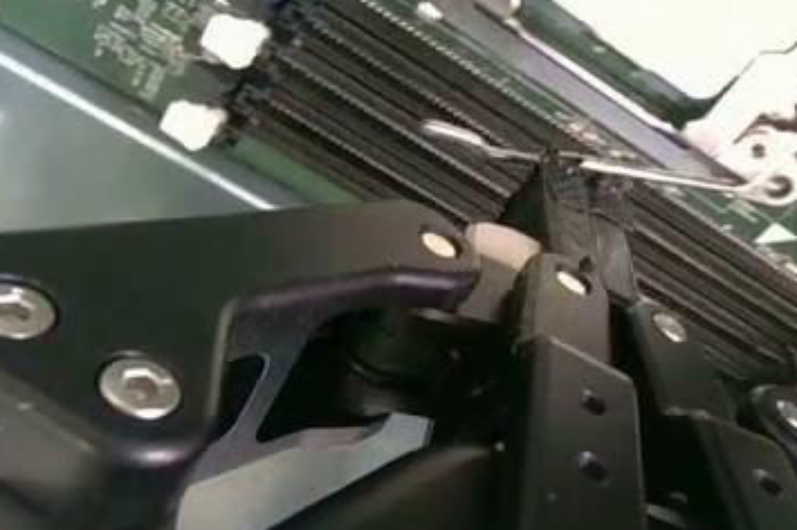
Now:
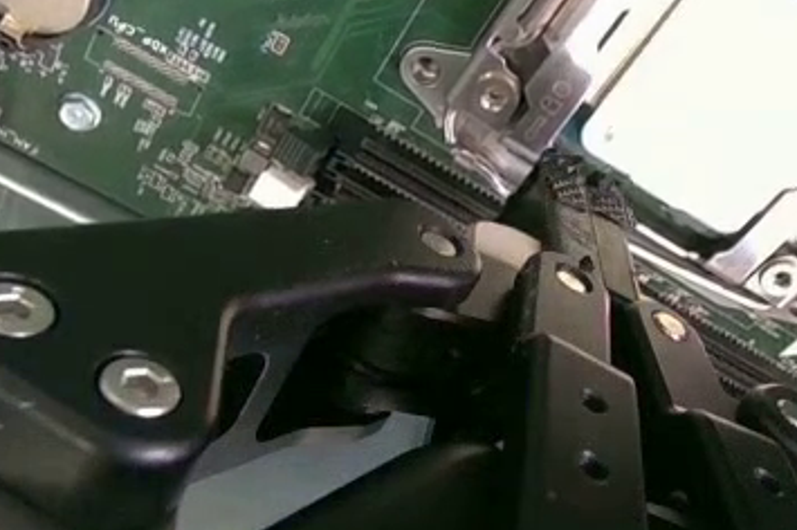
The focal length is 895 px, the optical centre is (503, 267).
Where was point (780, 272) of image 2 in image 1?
[755, 144]
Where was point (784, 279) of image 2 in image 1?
[760, 151]
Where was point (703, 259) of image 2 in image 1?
[676, 129]
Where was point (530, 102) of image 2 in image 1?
out of view
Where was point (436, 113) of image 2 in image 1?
out of view
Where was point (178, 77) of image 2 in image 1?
out of view
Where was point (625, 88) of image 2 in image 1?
out of view
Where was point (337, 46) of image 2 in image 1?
out of view
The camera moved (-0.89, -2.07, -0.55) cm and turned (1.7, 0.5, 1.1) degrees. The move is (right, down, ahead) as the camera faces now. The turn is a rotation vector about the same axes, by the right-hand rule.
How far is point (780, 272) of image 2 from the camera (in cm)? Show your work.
Same point in image 1: (755, 144)
Lens distortion: small
Corrected for the turn = (755, 144) rotated by (-1.7, -0.5, -1.1) degrees = (744, 167)
Shift in y = 167 − 272 = -105 px
Pixels from centre = 167 − 267 = -100 px
Depth = (focal length × move down − pixels from centre × move ahead) ÷ shift = (895 × (-2.07) − (-100) × (-0.55)) ÷ (-105) = (-1852.65 − 55) ÷ (-105) = -1907.65 ÷ (-105) = 18.2 cm
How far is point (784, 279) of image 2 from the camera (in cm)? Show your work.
Same point in image 1: (760, 151)
Lens distortion: small
Corrected for the turn = (760, 151) rotated by (-1.7, -0.5, -1.1) degrees = (749, 173)
Shift in y = 173 − 279 = -106 px
Pixels from centre = 173 − 267 = -94 px
Depth = (focal length × move down − pixels from centre × move ahead) ÷ shift = (895 × (-2.07) − (-94) × (-0.55)) ÷ (-106) = (-1852.65 − 51.7) ÷ (-106) = -1904.35 ÷ (-106) = 18.0 cm
